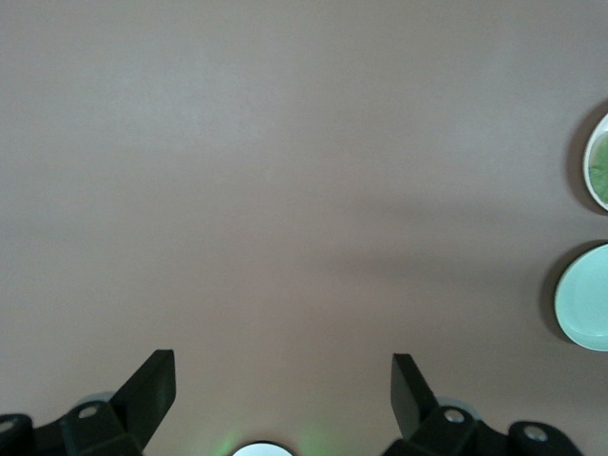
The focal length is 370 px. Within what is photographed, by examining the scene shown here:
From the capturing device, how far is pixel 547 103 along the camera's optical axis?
1.889 ft

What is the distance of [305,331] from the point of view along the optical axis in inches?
26.07

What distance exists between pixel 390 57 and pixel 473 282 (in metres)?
0.400

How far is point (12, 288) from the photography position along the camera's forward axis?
0.646 m

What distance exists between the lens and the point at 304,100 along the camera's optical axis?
57.6cm

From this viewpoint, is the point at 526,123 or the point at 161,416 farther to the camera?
the point at 526,123

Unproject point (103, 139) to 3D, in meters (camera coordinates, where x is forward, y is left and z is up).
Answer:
(0.590, 0.329, 0.150)

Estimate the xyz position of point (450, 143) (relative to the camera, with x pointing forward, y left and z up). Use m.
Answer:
(0.590, -0.231, 0.142)

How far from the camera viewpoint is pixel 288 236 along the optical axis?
62.4 cm

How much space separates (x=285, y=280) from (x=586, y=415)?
0.631 metres

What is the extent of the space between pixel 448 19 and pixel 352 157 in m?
0.248

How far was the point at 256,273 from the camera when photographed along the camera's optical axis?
639mm

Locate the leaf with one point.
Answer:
(602, 170)

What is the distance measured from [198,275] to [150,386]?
53.0cm

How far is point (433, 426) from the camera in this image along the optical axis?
10.0cm

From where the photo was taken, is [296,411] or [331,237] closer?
[331,237]

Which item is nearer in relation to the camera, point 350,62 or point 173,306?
point 350,62

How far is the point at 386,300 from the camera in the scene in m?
0.649
